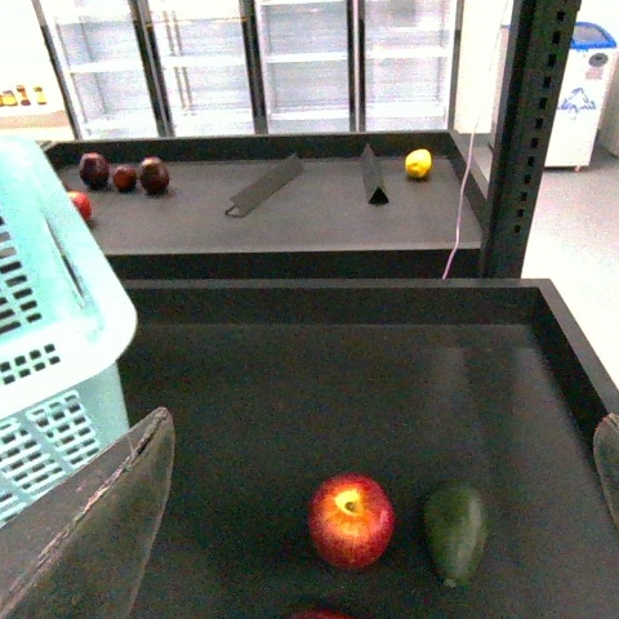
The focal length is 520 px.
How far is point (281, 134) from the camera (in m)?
1.44
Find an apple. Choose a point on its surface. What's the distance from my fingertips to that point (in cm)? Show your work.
Where the fingertips would meet: at (382, 431), depth ~ 10.0 cm
Apple: at (351, 520), depth ~ 45.5 cm
Ahead = object depth - fingertip depth = 45.5 - 10.0 = 35.5 cm
Right of the fingertips ~ 0.0 cm
Down from the fingertips ~ 15.9 cm
Straight-line distance = sqrt(ahead**2 + right**2 + down**2) = sqrt(35.5**2 + 0.0**2 + 15.9**2) = 38.9 cm
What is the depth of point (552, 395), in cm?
67.1
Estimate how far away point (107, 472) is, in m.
0.08
